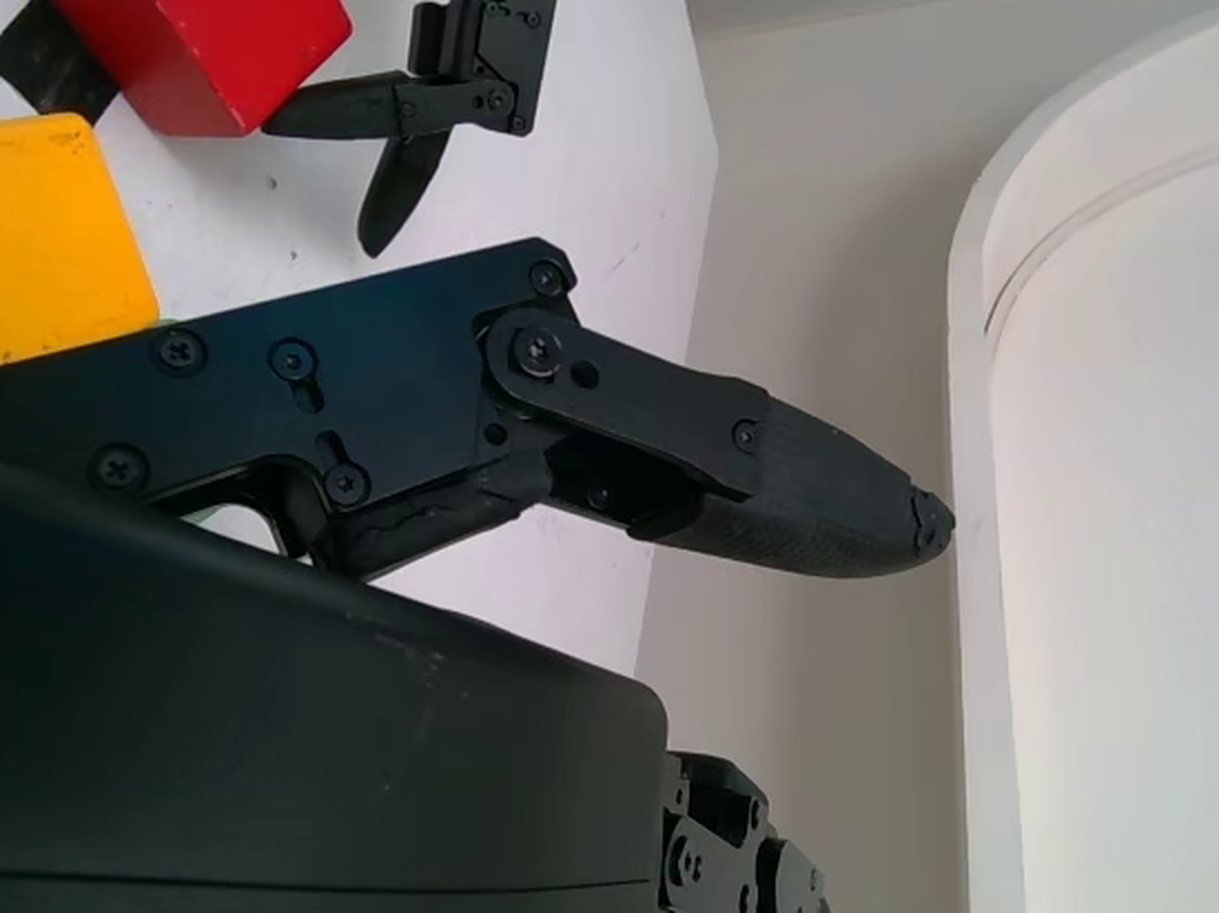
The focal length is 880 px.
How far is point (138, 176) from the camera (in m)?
0.257
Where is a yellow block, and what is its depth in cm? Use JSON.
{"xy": [7, 260], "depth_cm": 17.2}
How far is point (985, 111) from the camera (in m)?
1.153
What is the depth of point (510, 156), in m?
0.493
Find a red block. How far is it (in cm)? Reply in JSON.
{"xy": [209, 27], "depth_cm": 22.4}
